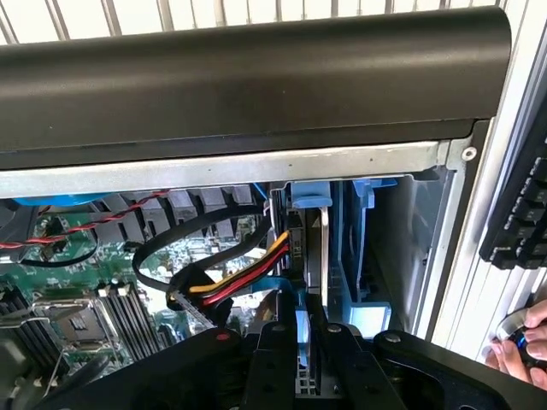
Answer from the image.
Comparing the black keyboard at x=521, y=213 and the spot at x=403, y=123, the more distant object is the black keyboard at x=521, y=213.
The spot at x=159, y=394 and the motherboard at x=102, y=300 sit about 12.8 inches from each other.
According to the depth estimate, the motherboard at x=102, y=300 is 14.3 inches from the camera.
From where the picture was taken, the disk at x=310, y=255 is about 6.5 inches away.
